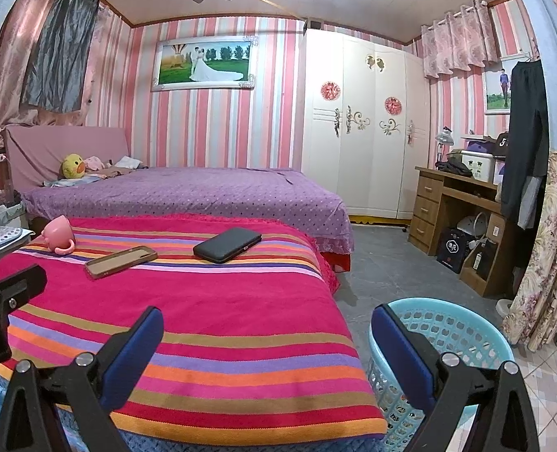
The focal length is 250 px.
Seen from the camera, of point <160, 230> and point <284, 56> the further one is point <284, 56>.
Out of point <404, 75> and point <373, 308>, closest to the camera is point <373, 308>.
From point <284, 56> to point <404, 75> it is 1.50 meters.
